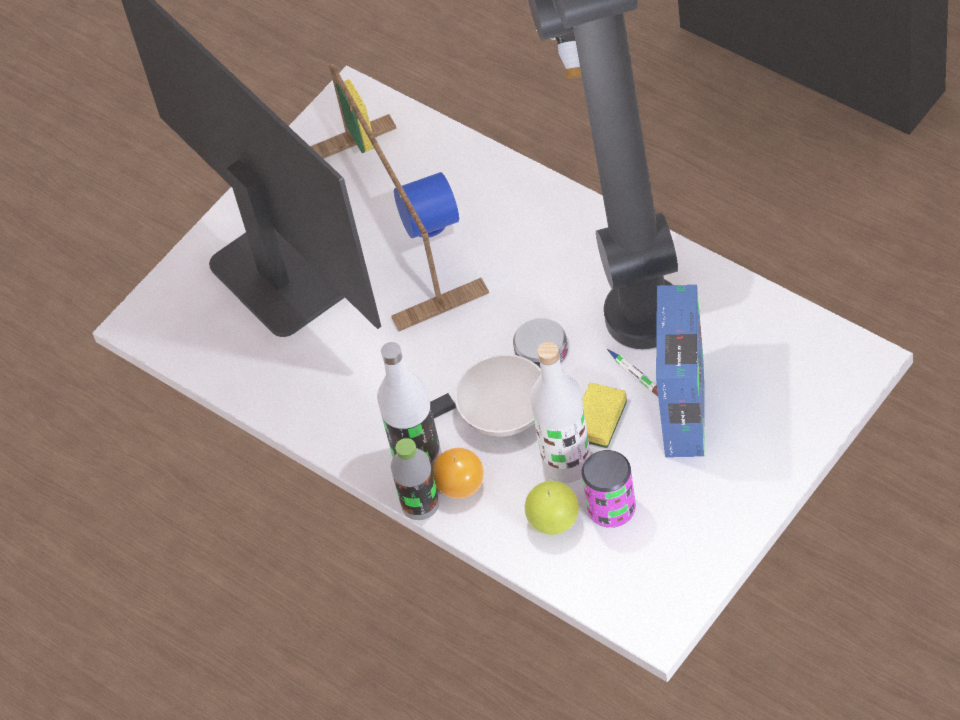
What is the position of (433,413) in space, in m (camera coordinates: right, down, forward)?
(-0.073, 0.084, 4.225)

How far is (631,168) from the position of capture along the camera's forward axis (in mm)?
3995

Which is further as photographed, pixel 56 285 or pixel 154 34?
pixel 56 285

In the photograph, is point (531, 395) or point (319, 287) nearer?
point (531, 395)

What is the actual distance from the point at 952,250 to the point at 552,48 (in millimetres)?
1019

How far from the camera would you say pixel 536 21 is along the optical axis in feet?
12.919

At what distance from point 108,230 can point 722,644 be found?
1656 mm

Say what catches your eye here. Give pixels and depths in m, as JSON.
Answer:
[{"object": "sponge", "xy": [353, 119], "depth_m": 4.433}]

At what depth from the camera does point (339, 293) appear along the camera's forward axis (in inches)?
172.72

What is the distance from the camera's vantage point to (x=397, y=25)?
19.654 feet

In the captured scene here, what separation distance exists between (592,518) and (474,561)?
190mm

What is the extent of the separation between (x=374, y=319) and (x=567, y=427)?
0.357m

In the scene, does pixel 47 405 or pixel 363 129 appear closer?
pixel 363 129

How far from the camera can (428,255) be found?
424.1 cm

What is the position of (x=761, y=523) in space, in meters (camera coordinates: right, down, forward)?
(0.423, 0.246, 4.057)

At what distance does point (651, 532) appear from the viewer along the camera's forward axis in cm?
407.1

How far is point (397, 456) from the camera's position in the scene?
4035 millimetres

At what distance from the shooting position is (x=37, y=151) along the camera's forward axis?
5.903 m
